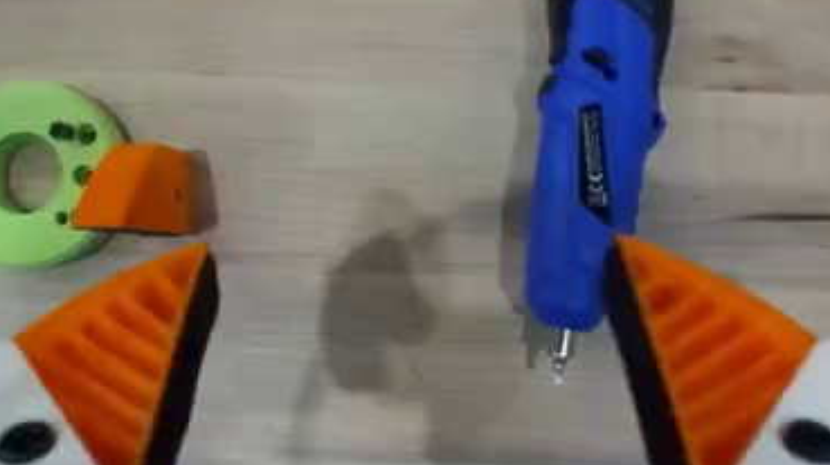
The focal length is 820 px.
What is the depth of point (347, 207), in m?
0.391
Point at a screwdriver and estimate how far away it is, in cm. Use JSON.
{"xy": [608, 12], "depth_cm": 35.2}
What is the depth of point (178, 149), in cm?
38.5
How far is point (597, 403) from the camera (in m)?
0.381
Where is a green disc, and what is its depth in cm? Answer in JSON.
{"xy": [19, 113], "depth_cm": 38.0}
